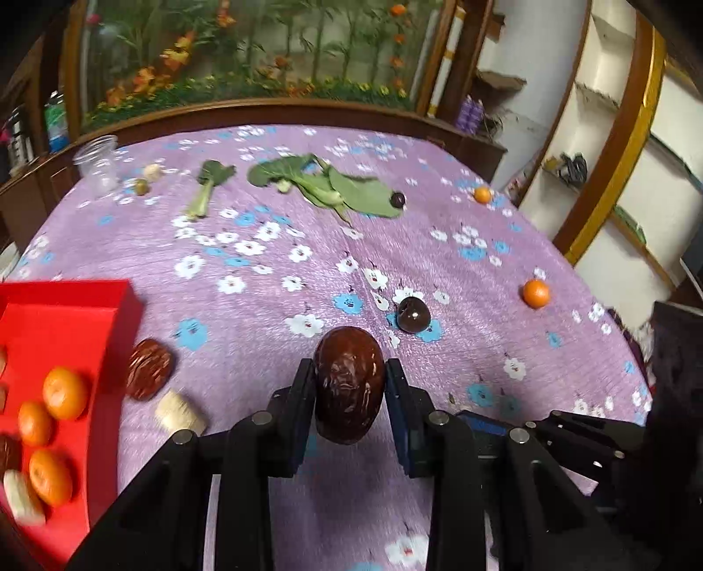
The wrinkled date at (148, 369) is less than 30 cm from camera, true? (yes/no)
Yes.

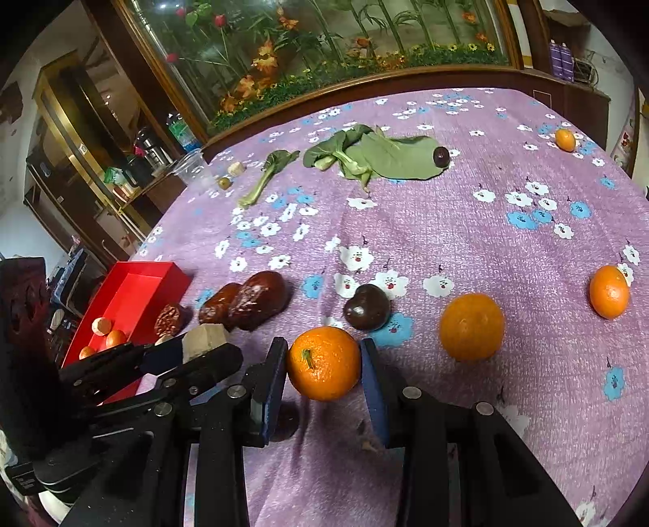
The dark plum at (366, 307) is less than 5.7 cm from camera, true? (yes/no)
No.

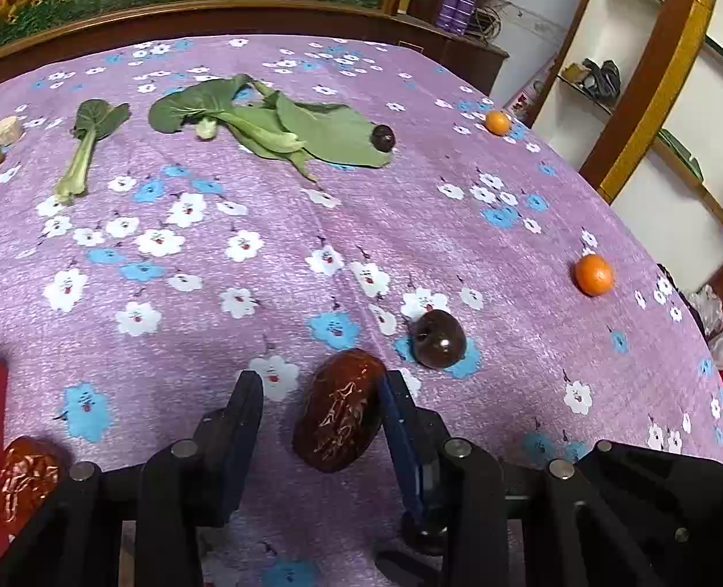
The small dark fruit at (385, 137) is less than 18 cm from camera, true? (yes/no)
No.

